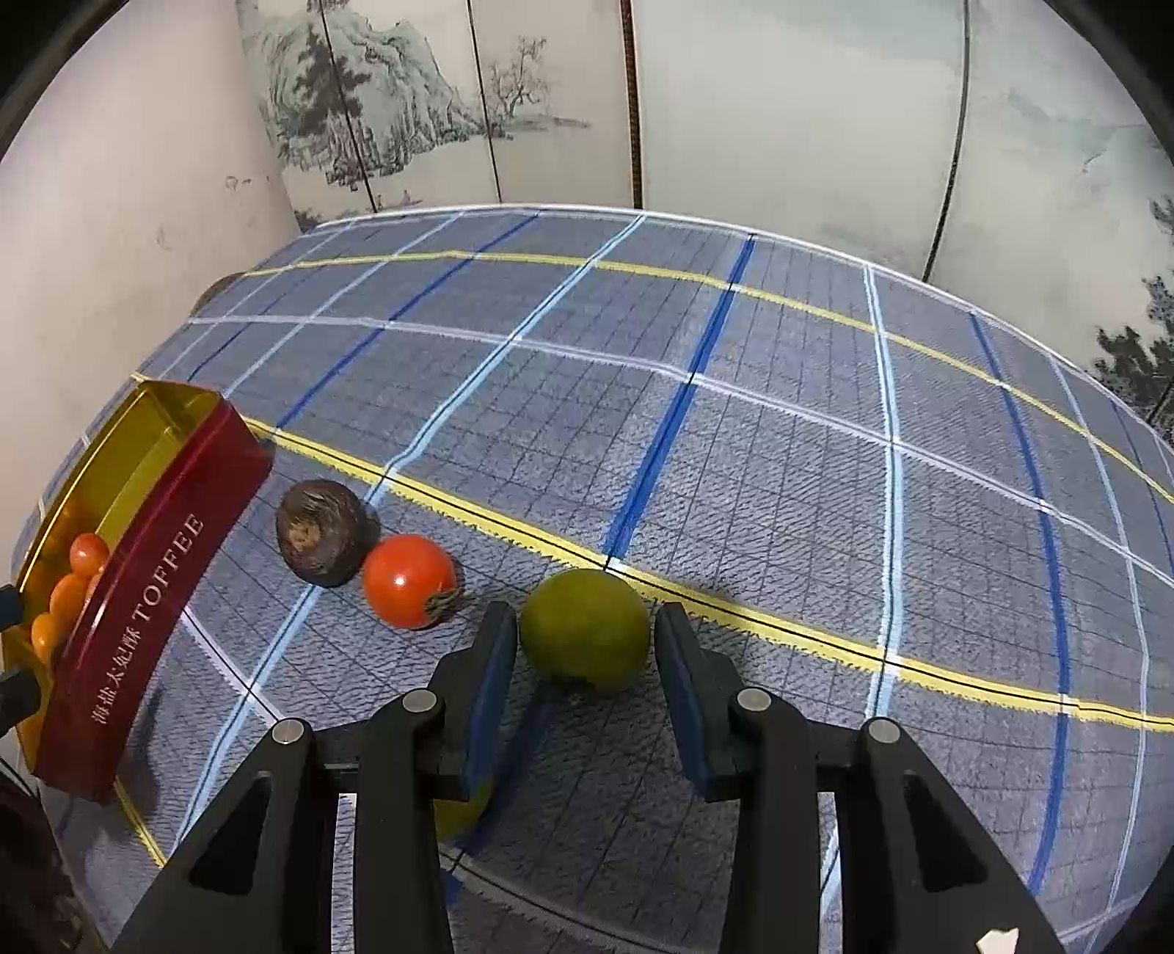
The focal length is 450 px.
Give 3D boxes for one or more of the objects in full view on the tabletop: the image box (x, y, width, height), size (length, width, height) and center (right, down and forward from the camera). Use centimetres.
- red tomato: [362, 534, 96, 95]; [3.0, 2.4, 2.7]; [-5.5, 3.7, 13.5] cm

